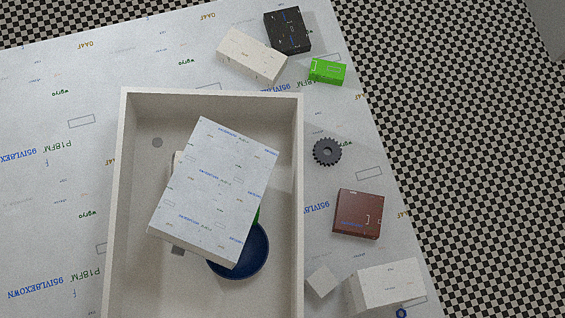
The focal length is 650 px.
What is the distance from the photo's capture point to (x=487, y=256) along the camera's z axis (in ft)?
6.723

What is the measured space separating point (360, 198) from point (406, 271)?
19.3 cm

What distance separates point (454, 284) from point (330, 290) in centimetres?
106.2

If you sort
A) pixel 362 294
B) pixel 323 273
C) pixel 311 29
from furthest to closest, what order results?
pixel 311 29 → pixel 323 273 → pixel 362 294

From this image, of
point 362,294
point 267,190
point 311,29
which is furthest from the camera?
point 311,29

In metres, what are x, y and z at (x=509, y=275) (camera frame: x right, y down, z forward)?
(0.709, 0.364, 2.035)

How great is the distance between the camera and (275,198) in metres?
1.149

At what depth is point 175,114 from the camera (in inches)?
45.64

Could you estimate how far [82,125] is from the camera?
1.168 meters

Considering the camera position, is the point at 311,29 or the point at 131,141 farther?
the point at 311,29

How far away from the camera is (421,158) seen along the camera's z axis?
213.1cm

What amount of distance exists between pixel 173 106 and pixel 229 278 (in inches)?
12.19

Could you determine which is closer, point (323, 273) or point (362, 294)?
point (362, 294)

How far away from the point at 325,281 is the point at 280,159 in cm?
23.6

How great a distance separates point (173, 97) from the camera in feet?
3.557

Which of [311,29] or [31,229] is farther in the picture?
[311,29]

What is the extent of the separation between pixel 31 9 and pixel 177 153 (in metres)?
1.380

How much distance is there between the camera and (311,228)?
1141mm

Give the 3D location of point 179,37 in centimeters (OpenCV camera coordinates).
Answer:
(-19.4, -23.0, 123.2)

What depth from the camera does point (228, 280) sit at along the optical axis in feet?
3.613

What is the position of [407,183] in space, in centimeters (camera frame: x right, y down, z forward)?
(40.3, 8.0, 210.2)

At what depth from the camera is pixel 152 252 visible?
1.107m

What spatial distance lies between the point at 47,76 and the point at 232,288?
1.687 ft
